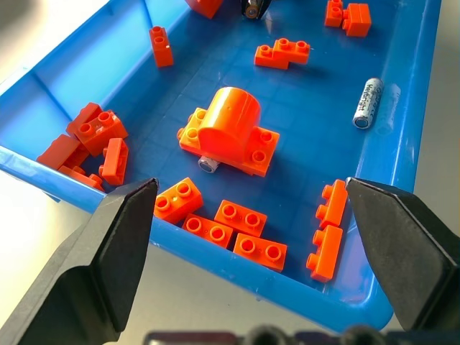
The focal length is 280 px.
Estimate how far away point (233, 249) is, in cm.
14.8
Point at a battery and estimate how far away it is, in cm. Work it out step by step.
Pixel: (368, 106)
Endpoints: (359, 100), (377, 106)
Size in pixels = √((377 - 359)² + (106 - 100)²) = 19 px
True size ≈ 1.3 cm
Depth = focal length × true size / size in pixels = 280 × 1.3 / 19 = 19.2 cm
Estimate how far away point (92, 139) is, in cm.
17.4
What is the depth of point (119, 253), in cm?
6.9
